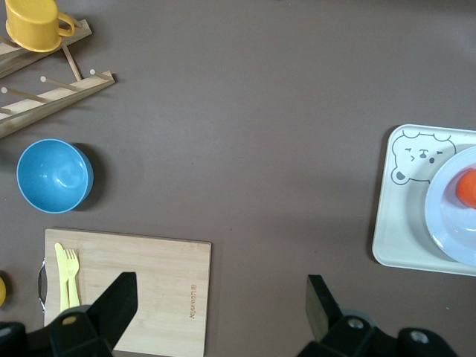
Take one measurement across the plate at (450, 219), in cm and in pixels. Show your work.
Actual size ≈ 18.4 cm
Edges: (450, 158), (450, 256)
Size in pixels = 256 - 158 = 98 px
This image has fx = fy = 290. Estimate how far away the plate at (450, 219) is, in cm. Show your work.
Depth = focal length · actual size / size in pixels = 290 · 18.4 / 98 = 54.4 cm
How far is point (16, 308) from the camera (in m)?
0.598
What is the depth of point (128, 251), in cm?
56.3
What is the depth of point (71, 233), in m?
0.568
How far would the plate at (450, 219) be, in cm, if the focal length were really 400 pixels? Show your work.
Depth = focal length · actual size / size in pixels = 400 · 18.4 / 98 = 75.1 cm
